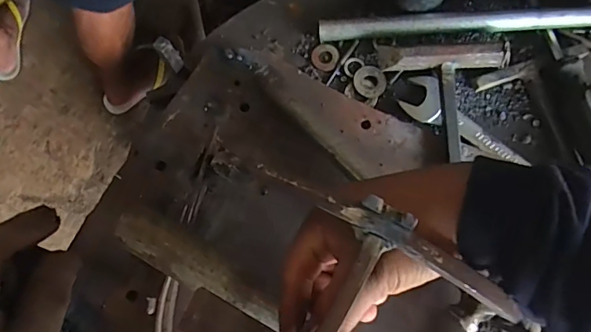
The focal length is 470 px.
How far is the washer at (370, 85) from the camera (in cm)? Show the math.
Endpoints: (352, 82), (386, 82)
Physical span ≈ 2.8 cm
Span in pixels = 386 − 352 = 34 px
Distance from the camera = focal length × physical span ÷ span in pixels = 470 × 2.8 ÷ 34 = 38.7 cm
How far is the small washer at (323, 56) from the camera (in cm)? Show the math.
Endpoints: (326, 43), (326, 72)
Physical span ≈ 2.4 cm
Span in pixels = 72 − 43 = 29 px
Distance from the camera = focal length × physical span ÷ span in pixels = 470 × 2.4 ÷ 29 = 38.9 cm
